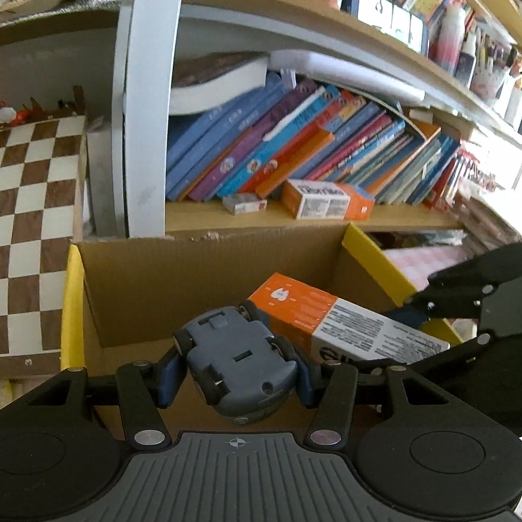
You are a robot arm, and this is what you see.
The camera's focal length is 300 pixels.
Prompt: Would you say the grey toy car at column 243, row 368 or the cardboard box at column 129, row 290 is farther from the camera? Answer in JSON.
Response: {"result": "cardboard box"}

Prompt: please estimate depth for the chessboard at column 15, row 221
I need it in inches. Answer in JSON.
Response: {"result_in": 8.2}

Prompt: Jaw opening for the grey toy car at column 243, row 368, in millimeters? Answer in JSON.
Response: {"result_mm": 41}

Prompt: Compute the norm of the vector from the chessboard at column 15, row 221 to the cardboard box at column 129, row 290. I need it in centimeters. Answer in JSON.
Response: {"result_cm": 12.9}

